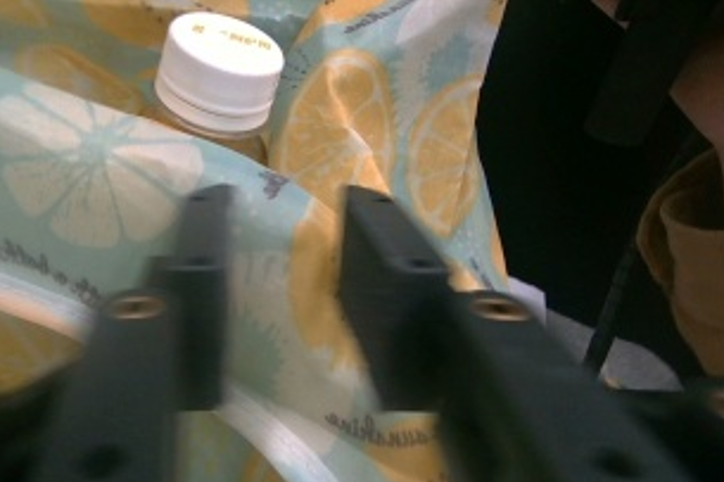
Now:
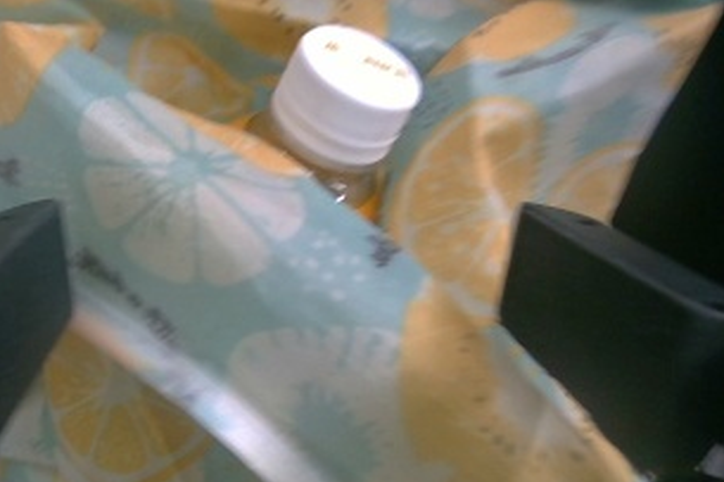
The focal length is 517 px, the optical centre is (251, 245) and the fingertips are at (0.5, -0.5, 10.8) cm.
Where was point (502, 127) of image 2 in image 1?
[350, 75]
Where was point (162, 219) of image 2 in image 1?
[83, 197]
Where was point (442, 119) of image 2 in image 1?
[304, 78]
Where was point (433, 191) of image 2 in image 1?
[305, 139]
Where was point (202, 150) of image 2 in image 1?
[104, 125]
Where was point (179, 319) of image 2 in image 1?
[103, 282]
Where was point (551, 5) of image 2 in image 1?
out of view
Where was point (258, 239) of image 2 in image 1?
[166, 197]
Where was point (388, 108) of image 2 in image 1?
[256, 74]
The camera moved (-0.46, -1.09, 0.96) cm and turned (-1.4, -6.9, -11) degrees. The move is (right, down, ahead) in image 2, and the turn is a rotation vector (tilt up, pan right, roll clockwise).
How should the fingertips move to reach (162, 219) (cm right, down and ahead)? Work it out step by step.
In image 1: (83, 197)
Lens distortion: small
Without the rotation = (83, 197) rotated by (1.4, 6.9, 11) degrees = (162, 161)
Parallax in y = 161 - 219 = -58 px
Pixels from centre = 161 - 245 = -84 px
Depth = (focal length * move down - pixels from centre * move ahead) / parallax = (517 * (-1.09) - (-84) * 0.96) / (-58) = (-563.53 - (-80.64)) / (-58) = -482.89 / (-58) = 8.3 cm
Right of the camera = (x - centre x) * depth / focal length = (162 - 251) * 8.3 / 517 = -1.4 cm
Down from the camera = (y - centre y) * depth / focal length = (219 - 245) * 8.3 / 517 = -0.4 cm
From the fingertips = (right, down, depth) - fingertips = (-1.4, -0.4, 8.3) - (0.5, -0.5, 10.8) = (-1.9, 0.1, -2.5) cm
Between the fingers? yes
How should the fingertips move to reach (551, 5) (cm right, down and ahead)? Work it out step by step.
In image 1: out of view, so can't triangulate
Depth by eye: about 13.4 cm
Right of the camera = (x - centre x) * depth / focal length = (551 - 251) * 13.4 / 517 = 7.8 cm
Down from the camera = (y - centre y) * depth / focal length = (5 - 245) * 13.4 / 517 = -6.2 cm
From the fingertips = (right, down, depth) - fingertips = (7.8, -6.2, 13.4) - (0.5, -0.5, 10.8) = (7.3, -5.7, 2.6) cm
Between the fingers? no
